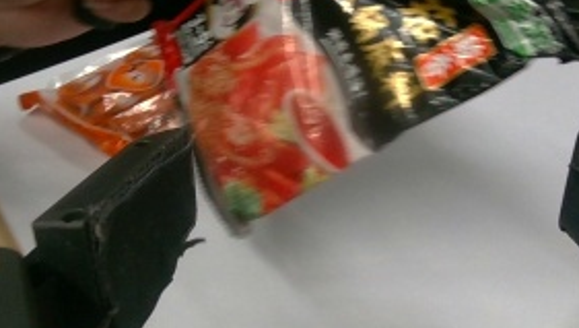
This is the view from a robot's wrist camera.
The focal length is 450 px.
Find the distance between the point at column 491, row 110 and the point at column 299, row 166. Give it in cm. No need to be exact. Roughly 27 centimetres.
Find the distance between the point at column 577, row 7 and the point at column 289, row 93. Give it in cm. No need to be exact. Roughly 214 centimetres.
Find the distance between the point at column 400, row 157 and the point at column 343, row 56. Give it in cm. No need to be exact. Roughly 17 centimetres.
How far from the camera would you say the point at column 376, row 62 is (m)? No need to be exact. Roughly 0.20 metres.
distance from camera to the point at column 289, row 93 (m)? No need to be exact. Roughly 0.21 metres.
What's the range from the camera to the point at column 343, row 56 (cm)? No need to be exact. Roughly 21 centimetres.
